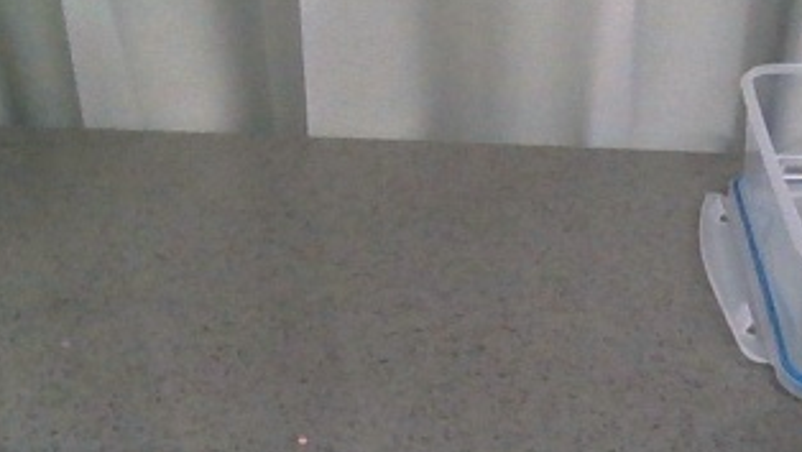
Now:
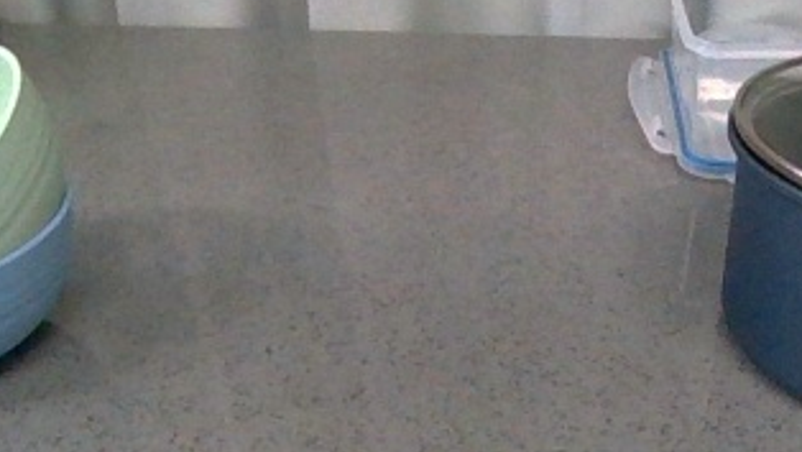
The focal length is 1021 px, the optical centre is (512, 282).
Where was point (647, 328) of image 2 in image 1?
out of view
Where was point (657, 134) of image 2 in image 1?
[747, 330]
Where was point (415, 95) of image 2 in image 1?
[439, 247]
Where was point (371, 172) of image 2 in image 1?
[395, 385]
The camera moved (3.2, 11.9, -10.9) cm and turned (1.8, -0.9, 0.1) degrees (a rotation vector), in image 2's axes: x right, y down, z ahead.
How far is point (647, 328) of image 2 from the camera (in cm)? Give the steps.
In image 1: out of view, so can't triangulate
Depth: about 41.8 cm
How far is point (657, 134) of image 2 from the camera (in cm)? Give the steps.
In image 1: (747, 330)
Lens distortion: small
Corrected for the turn = (747, 330) rotated by (-1.8, 0.9, -0.1) degrees = (765, 362)
Disparity in y = 362 - 134 = 228 px
Pixels from centre = 362 - 282 = 80 px
Depth = (focal length * move down - pixels from centre * move ahead) / disparity = (1021 * 11.9 - 80 * (-10.9)) / 228 = (12149.9 - (-872)) / 228 = 13021.9 / 228 = 57.1 cm
